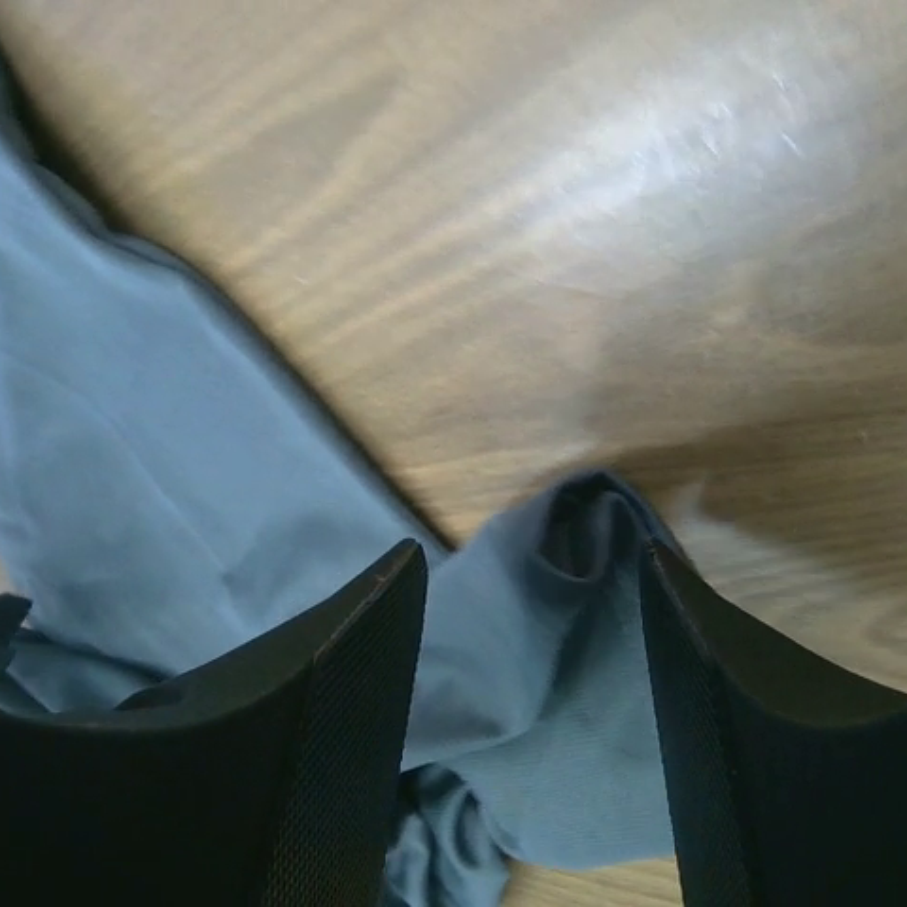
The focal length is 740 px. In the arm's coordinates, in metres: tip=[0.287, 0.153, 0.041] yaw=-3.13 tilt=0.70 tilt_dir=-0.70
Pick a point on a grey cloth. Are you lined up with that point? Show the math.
Grey cloth: pixel (178, 501)
Spot straight below the gripper: (586, 509)
Offset right in the image ~ -0.175 m
Offset up in the image ~ -0.047 m
Image right, in the arm's axes = (cos(yaw), sin(yaw)) = (cos(-3.13), sin(-3.13)) = (-1.000, -0.012)
Image up, in the arm's axes = (-sin(yaw), cos(yaw)) = (0.012, -1.000)
Move = offset right * image right + offset up * image up = -0.175 * (-1.000, -0.012) + (-0.047) * (0.012, -1.000) = (0.174, 0.049) m
Goal = tip + move = (0.287, 0.153) + (0.174, 0.049) = (0.461, 0.202) m
Distance to move = sqrt(0.174**2 + 0.049**2) = 0.181 m
Lined up (within 0.02 m)? 0.181 >= 0.02, so no
